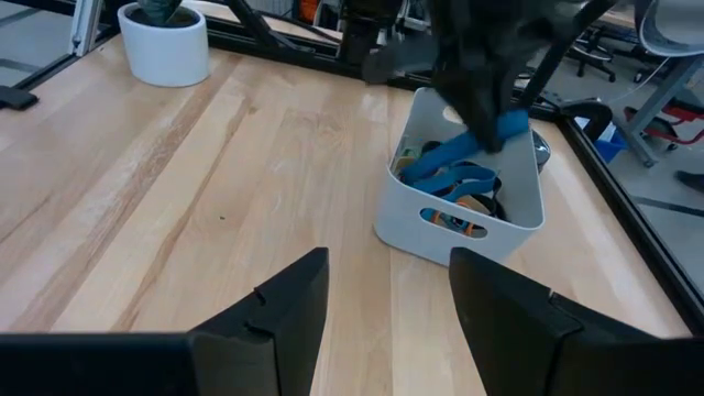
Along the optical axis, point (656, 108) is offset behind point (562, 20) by 2.159m.
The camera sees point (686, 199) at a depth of 2.200m.
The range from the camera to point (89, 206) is 0.306m.
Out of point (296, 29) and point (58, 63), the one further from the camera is point (296, 29).
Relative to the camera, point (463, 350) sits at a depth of 0.281m.
